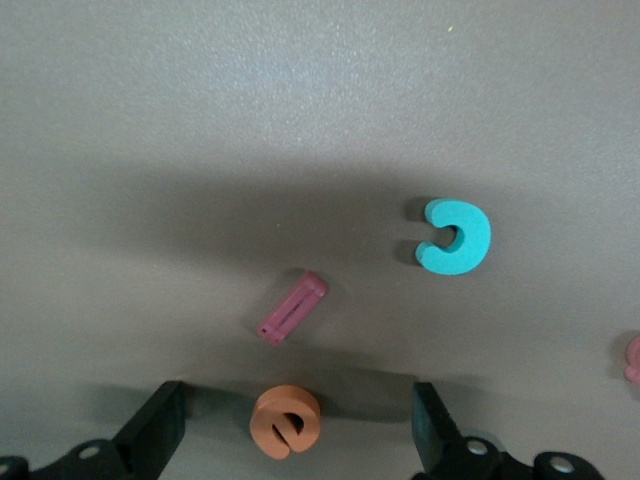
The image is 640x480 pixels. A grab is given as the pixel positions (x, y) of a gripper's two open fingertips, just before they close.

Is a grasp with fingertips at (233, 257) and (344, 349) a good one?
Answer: Yes

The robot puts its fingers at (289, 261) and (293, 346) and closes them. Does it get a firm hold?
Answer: No

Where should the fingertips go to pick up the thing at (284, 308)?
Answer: [[255, 276], [325, 333]]

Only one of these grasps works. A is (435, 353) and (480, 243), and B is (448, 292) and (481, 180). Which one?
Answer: B

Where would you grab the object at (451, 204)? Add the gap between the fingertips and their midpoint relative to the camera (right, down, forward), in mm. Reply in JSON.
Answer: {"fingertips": [[387, 226], [511, 244]], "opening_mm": 43, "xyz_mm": [42, -3, 128]}

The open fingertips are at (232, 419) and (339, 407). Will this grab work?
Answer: Yes

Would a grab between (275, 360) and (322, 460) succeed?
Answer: Yes

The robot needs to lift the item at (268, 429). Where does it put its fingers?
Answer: [[222, 412], [348, 421]]

